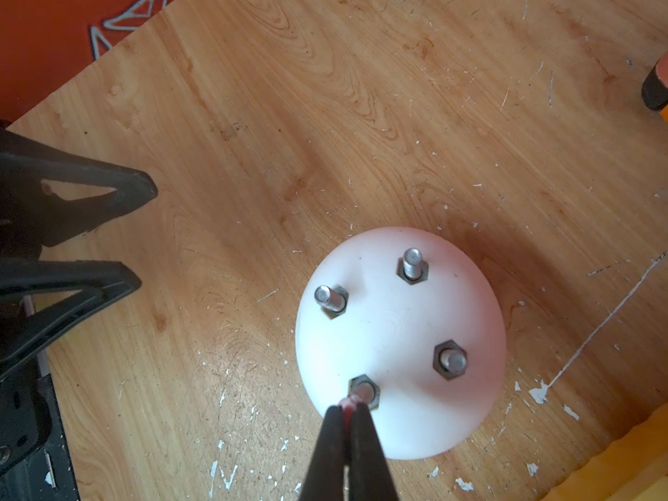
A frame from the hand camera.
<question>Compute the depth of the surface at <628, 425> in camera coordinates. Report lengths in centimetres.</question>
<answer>The depth is 20.4cm.</answer>
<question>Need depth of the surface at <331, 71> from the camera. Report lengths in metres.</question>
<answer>Roughly 0.329m.</answer>
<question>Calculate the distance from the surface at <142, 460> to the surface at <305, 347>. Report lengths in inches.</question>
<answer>Best guess: 9.0in.</answer>
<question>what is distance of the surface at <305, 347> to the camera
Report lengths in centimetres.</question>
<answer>Its depth is about 14.7cm.</answer>
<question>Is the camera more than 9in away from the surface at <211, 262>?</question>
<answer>yes</answer>
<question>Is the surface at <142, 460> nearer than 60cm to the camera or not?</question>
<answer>yes</answer>
